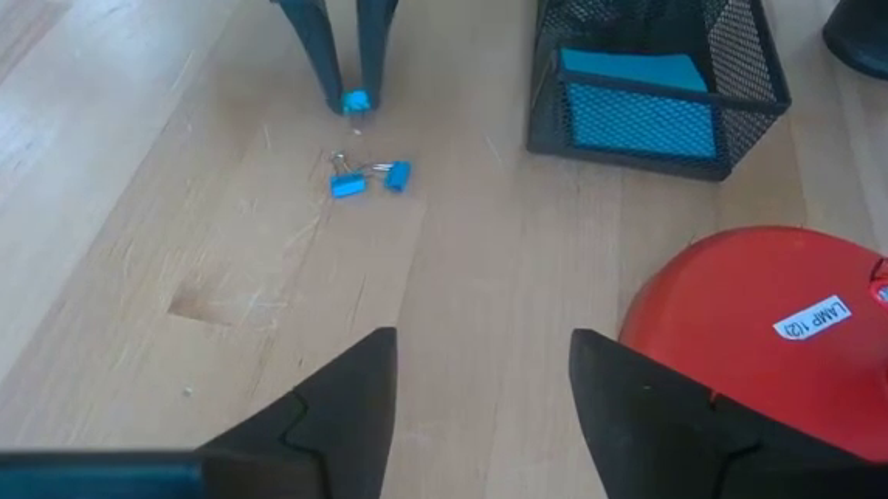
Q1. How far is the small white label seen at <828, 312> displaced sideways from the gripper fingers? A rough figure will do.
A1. Probably 15 cm to the right.

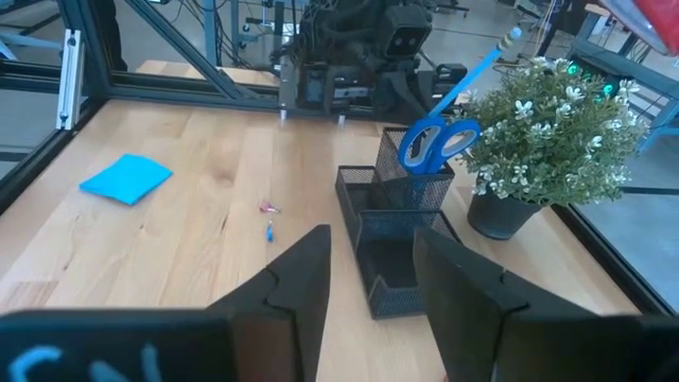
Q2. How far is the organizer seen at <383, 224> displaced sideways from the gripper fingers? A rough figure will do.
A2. Probably 4 cm to the right.

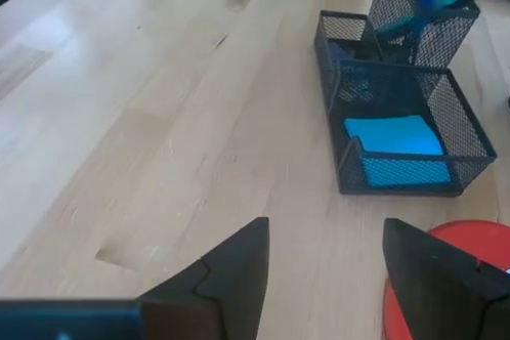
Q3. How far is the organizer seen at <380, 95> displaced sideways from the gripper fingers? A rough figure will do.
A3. Probably 8 cm to the right.

